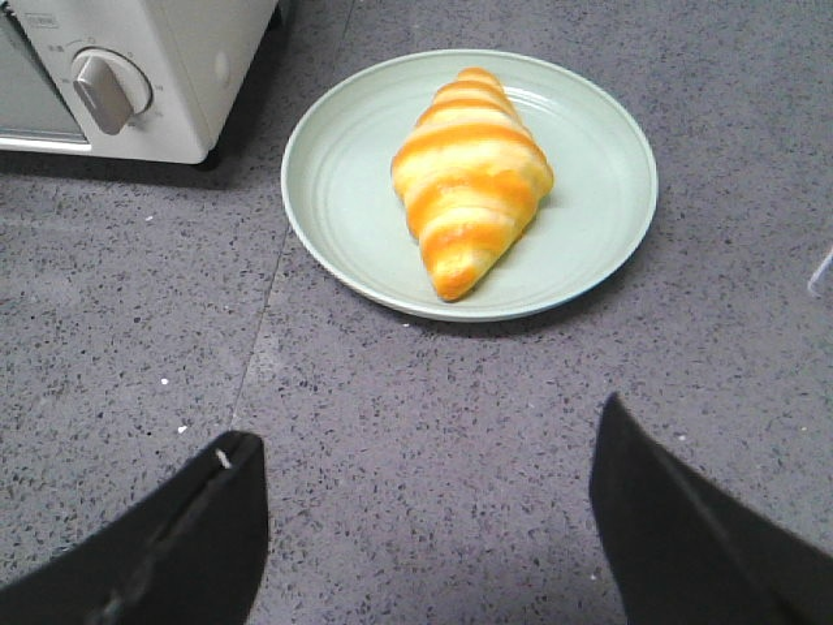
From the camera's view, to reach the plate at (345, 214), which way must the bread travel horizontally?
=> Left.
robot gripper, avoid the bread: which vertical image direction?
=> Down.
